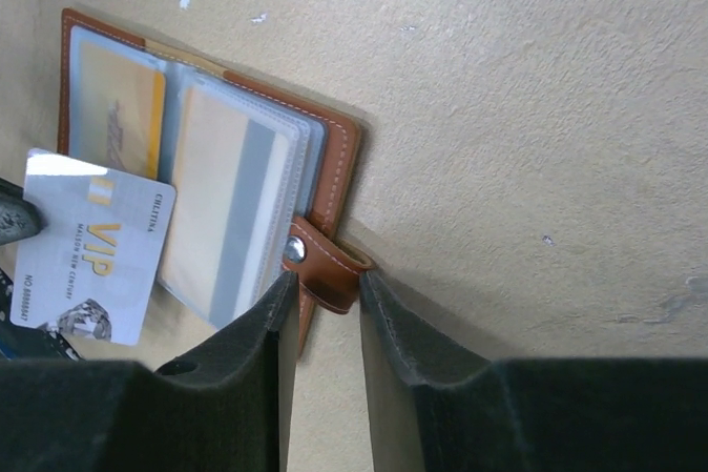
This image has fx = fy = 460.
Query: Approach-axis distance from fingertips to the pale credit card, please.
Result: Looks like 1.1 in.
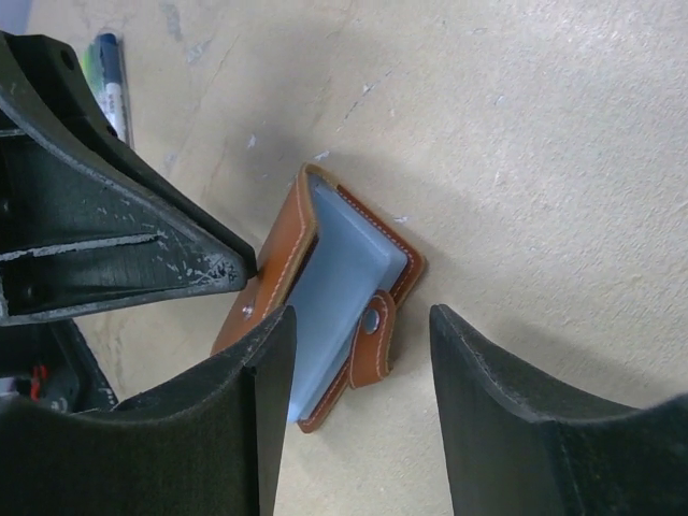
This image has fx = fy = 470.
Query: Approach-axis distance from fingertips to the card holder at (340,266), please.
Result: Looks like 1.6 in.
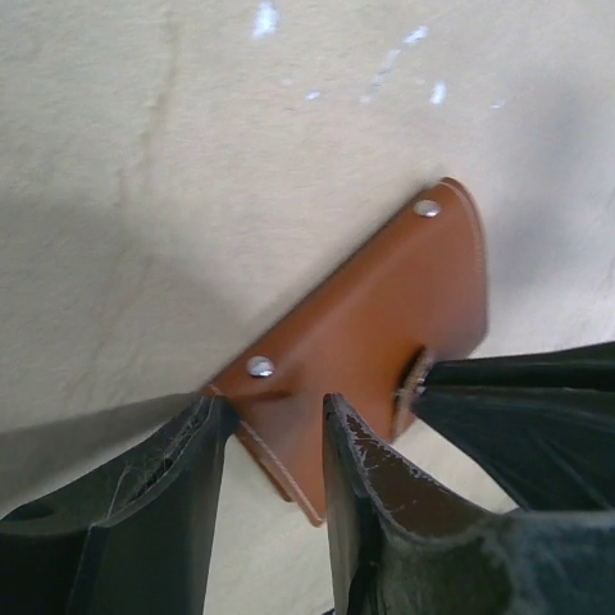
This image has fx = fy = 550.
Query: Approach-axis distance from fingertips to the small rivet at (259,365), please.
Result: Looks like 0.5 in.
